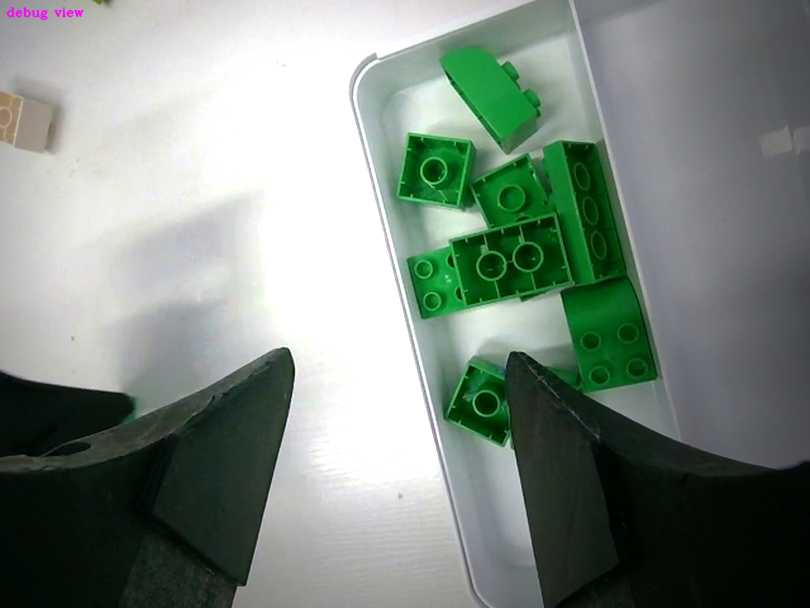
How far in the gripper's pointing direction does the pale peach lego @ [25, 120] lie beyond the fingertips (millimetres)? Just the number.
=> 201
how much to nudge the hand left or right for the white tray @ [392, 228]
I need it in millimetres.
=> left: 6
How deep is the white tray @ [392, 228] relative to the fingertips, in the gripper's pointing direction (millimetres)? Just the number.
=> 95
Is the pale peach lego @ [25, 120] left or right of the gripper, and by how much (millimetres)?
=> left: 241
